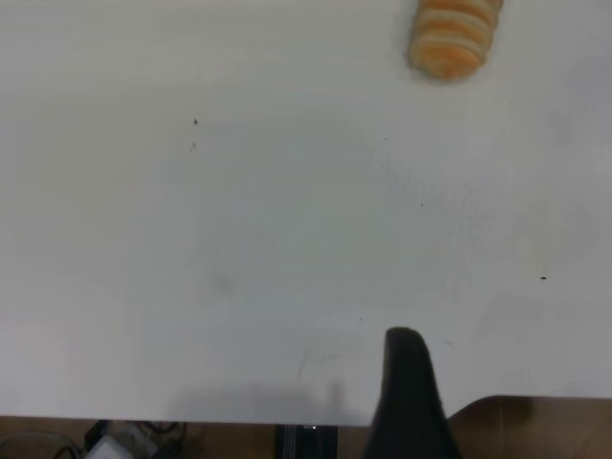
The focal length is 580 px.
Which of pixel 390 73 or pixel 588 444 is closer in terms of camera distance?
pixel 390 73

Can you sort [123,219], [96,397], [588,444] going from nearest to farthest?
[96,397]
[123,219]
[588,444]

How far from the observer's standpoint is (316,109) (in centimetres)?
48.2

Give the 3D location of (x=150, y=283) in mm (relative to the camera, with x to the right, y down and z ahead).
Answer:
(-122, 35, 442)

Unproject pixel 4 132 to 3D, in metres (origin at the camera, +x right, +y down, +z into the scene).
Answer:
(-0.243, -0.083, 0.468)

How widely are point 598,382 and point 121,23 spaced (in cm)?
47.1

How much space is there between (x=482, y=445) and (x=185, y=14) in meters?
1.051

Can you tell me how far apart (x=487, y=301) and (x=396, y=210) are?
9.8 centimetres

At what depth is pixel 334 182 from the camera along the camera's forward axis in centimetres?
46.7

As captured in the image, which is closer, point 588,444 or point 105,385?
point 105,385

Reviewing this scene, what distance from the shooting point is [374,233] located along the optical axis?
45.7 centimetres

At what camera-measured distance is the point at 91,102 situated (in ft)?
1.563

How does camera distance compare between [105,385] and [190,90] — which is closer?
[105,385]

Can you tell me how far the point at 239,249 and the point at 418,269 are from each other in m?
0.139

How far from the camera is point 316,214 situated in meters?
0.460

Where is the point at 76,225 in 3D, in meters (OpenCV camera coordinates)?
(-0.180, -0.009, 0.451)

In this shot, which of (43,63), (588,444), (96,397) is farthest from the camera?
(588,444)

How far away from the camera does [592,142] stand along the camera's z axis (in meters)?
0.483

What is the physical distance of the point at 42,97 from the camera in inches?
18.74

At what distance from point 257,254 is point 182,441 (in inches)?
34.16

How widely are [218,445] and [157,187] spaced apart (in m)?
0.869

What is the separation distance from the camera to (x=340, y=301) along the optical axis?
1.454 ft

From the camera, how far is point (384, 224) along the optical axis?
0.460m
